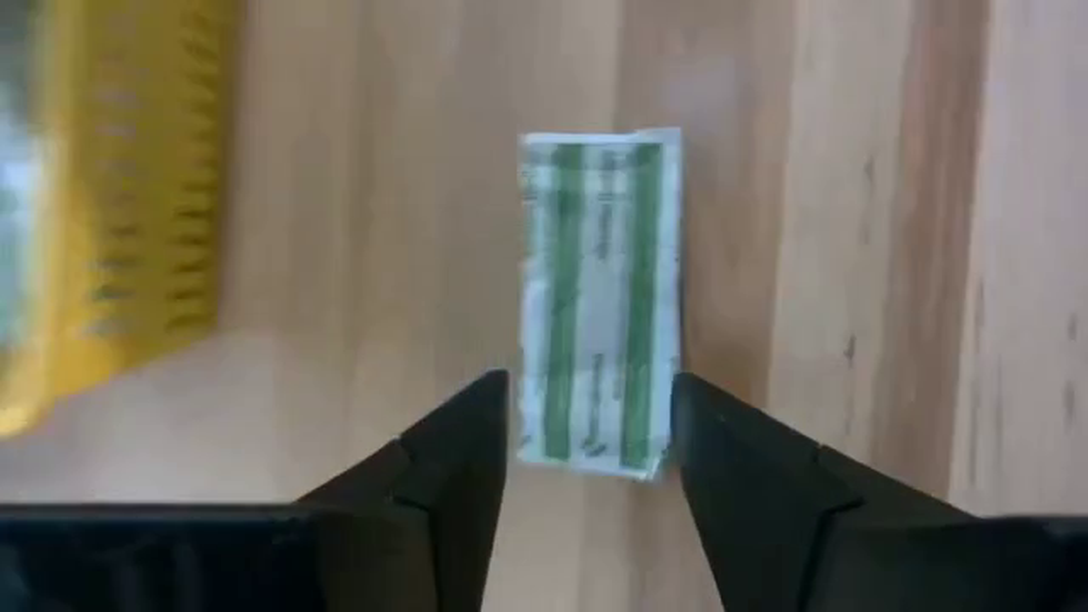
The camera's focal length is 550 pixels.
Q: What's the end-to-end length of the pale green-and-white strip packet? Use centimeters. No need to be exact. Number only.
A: 9
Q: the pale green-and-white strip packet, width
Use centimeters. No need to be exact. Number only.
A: 4
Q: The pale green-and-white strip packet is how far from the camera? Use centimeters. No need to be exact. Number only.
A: 14
